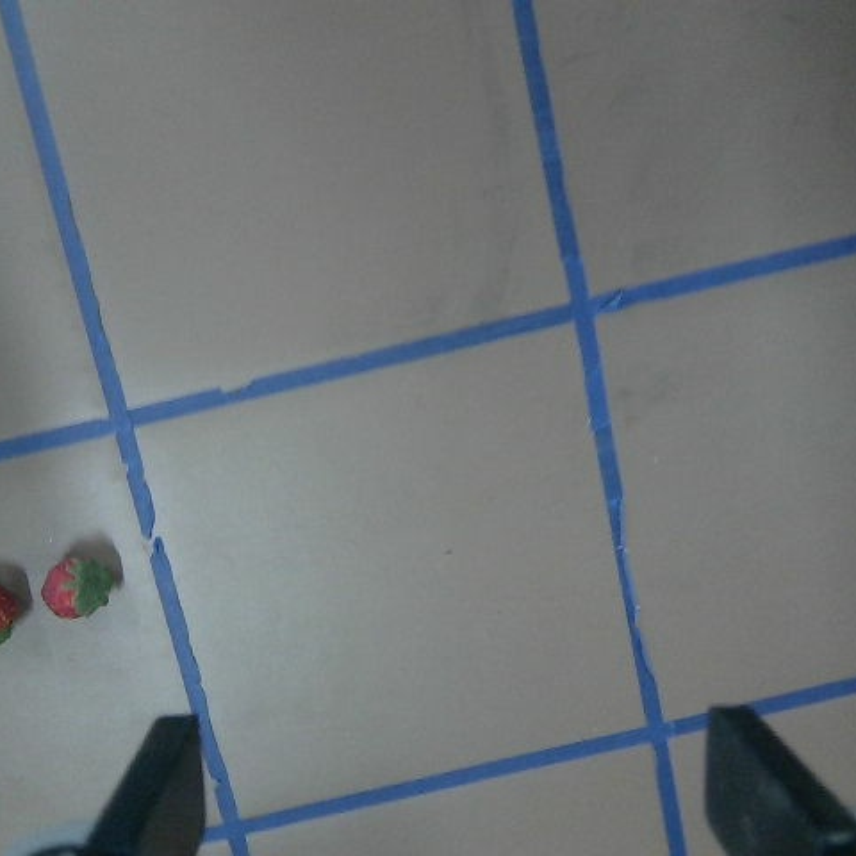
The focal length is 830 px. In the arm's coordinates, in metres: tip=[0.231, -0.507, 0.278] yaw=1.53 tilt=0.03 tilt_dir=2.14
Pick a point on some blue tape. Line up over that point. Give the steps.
Blue tape: at (172, 601)
Where the gripper would land: (400, 494)
Offset right in the picture ~ -0.123 m
Offset up in the picture ~ -0.056 m
Picture right, in the arm's axes = (cos(yaw), sin(yaw)) = (cos(1.53), sin(1.53)) = (0.041, 0.999)
Picture up, in the arm's axes = (-sin(yaw), cos(yaw)) = (-0.999, 0.041)
Move = offset right * picture right + offset up * picture up = -0.123 * (0.041, 0.999) + (-0.056) * (-0.999, 0.041) = (0.051, -0.125) m
Goal = tip + move = (0.231, -0.507) + (0.051, -0.125) = (0.282, -0.632) m
Length of the move = sqrt(0.051**2 + (-0.125)**2) = 0.135 m
Lined up already (within 0.02 m)? 0.135 >= 0.02, so no
